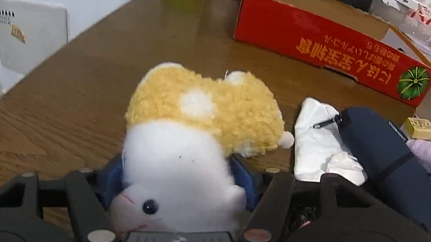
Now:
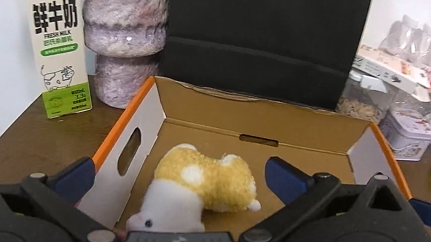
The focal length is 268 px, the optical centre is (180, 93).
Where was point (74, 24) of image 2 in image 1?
out of view
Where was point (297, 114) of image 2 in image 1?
[344, 10]
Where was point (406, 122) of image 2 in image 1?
[415, 40]
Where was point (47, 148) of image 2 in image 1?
[182, 3]
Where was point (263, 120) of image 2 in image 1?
[323, 11]
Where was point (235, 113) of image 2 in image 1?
[306, 3]
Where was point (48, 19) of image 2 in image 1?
out of view
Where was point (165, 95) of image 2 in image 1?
out of view
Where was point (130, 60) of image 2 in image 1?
out of view
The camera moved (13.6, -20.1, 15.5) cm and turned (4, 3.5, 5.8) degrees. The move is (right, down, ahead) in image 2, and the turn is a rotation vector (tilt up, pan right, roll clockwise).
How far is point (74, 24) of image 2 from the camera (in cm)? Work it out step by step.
Match in image 1: out of view, so can't triangulate
Depth ≈ 31.9 cm
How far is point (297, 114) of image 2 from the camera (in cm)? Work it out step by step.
Match in image 1: (344, 10)
Lens distortion: too large to triangulate
Depth ≈ 33.5 cm
